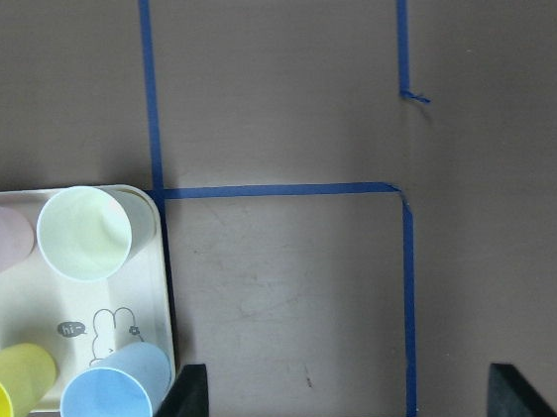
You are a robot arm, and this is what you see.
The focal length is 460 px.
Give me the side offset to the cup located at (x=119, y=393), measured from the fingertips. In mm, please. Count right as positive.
-203

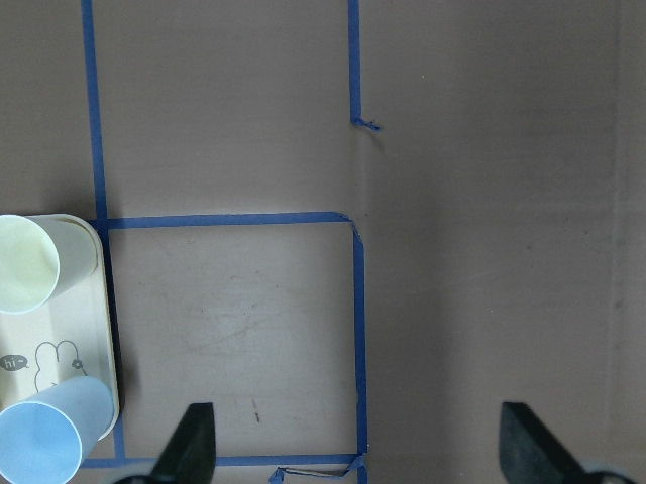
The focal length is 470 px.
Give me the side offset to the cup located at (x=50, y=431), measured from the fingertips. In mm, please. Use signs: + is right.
-268

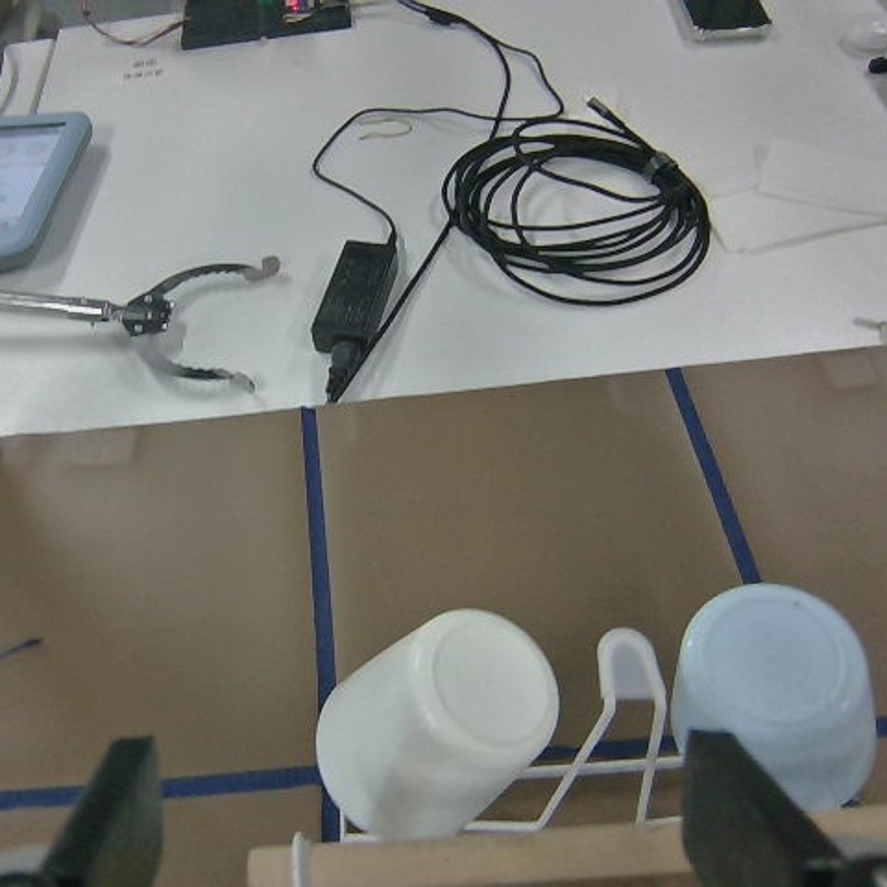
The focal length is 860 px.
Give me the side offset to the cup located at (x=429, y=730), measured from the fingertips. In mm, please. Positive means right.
+13

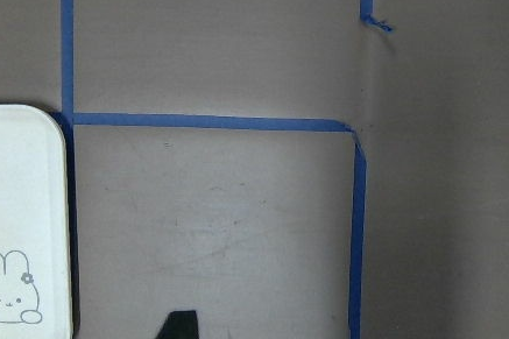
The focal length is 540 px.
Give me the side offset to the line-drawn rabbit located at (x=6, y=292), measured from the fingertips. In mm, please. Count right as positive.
-283

